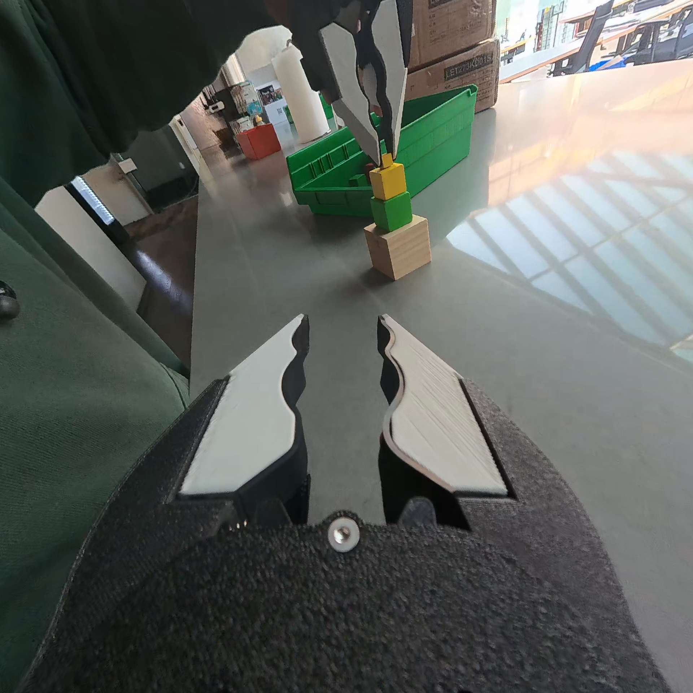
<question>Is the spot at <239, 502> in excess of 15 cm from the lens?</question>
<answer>no</answer>
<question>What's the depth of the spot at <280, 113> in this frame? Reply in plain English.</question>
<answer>248.4 cm, roughly.</answer>
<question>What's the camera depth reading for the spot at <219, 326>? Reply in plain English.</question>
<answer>37.2 cm, roughly.</answer>
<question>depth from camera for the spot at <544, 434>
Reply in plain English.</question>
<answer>Depth: 17.2 cm.</answer>
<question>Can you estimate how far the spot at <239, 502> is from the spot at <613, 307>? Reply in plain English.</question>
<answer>~28.3 cm</answer>
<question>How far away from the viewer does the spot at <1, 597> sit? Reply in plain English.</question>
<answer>About 12.3 cm from the camera.</answer>
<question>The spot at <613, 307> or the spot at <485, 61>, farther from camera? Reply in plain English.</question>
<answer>The spot at <485, 61>.</answer>
